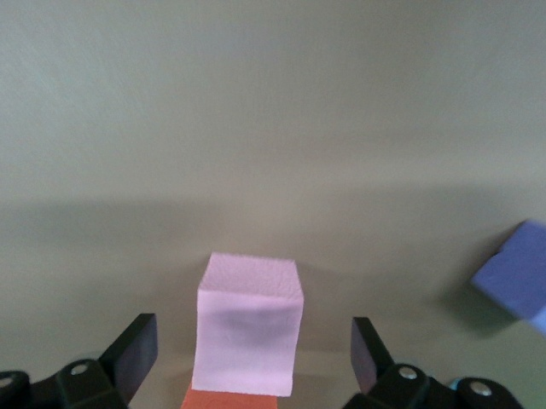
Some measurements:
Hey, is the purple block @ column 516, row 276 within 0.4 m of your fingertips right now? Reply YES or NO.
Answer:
YES
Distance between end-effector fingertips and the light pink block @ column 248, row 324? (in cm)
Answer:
~1.0 cm
